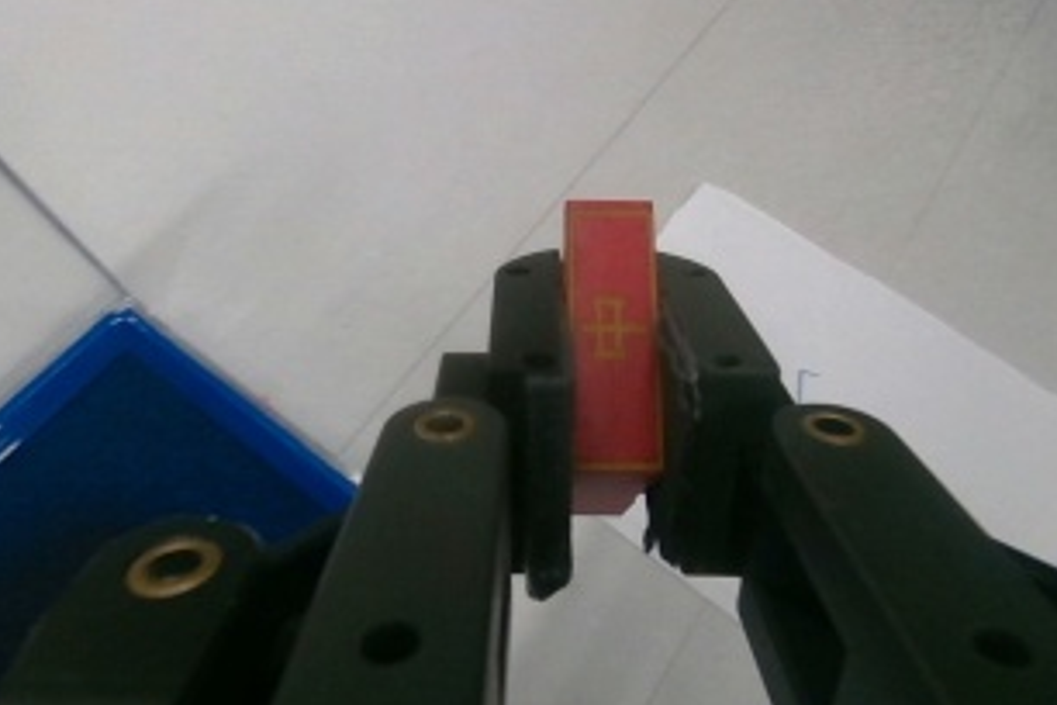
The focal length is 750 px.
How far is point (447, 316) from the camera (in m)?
0.201
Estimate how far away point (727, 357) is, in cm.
8.8
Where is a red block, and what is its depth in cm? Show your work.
Position in the image: (613, 343)
Opposite edges: (606, 200), (620, 511)
Apparent size = sqrt((620 - 606)^2 + (511 - 200)^2) = 311 px
Actual size: about 4.4 cm
Depth = focal length * actual size / apparent size = 750 * 4.4 / 311 = 10.6 cm
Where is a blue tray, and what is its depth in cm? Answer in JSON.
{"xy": [22, 475], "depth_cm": 15.9}
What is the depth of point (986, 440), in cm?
20.0
